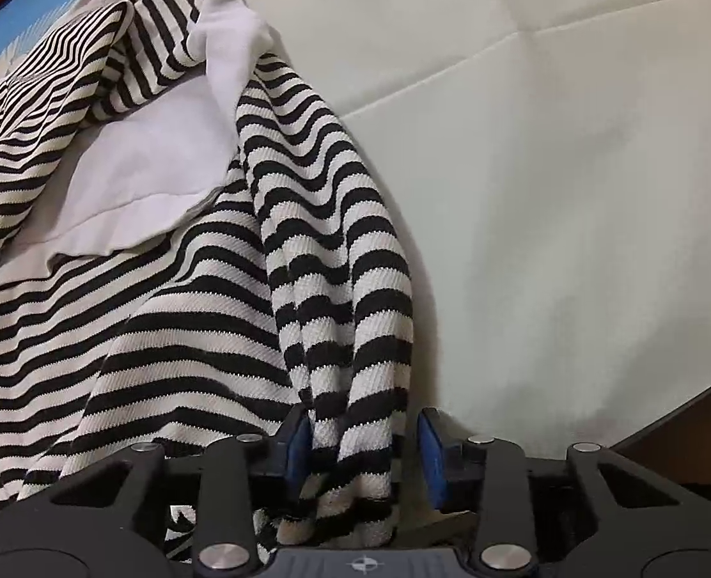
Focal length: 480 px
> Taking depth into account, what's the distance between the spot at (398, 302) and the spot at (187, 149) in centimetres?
18.0 cm
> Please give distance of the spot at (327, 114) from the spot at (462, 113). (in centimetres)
6.8 cm
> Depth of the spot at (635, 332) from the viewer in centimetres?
17.0 cm
